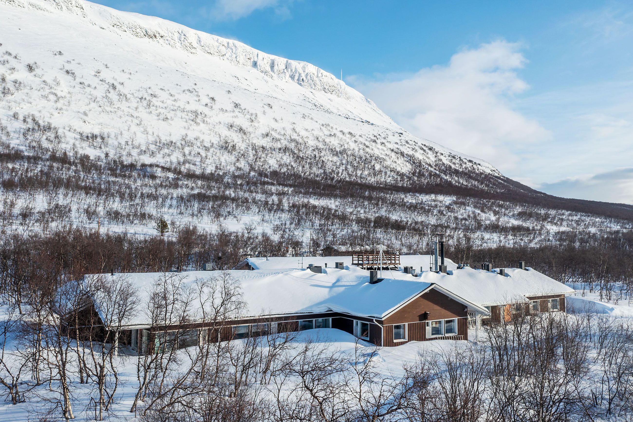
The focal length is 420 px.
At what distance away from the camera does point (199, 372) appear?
63.0ft

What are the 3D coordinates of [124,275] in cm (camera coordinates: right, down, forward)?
(-1391, 471, 3048)

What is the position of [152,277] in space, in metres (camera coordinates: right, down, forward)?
(-12.06, 4.86, 30.81)

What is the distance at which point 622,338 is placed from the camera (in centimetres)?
3170

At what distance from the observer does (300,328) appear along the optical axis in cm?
3039

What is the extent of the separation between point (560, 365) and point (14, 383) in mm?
31775

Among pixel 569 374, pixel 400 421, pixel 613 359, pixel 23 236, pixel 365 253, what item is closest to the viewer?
pixel 400 421

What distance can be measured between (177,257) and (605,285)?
237 feet

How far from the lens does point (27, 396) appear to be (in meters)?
20.0

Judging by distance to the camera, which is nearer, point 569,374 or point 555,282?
point 569,374

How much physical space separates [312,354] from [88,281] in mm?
15516

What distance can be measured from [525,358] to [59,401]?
84.3 ft

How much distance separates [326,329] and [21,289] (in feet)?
109

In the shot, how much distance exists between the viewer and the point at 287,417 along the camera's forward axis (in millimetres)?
16547

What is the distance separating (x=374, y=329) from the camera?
29.1 m

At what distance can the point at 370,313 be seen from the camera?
94.0 feet

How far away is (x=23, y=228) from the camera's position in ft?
217

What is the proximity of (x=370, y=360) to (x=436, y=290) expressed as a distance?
455 inches

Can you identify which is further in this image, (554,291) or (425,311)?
(554,291)

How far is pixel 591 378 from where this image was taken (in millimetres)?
25469

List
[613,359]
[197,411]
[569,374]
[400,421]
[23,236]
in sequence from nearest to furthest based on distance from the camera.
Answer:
[197,411], [400,421], [569,374], [613,359], [23,236]

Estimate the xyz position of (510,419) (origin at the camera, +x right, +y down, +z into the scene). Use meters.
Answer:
(6.70, 7.19, 14.52)
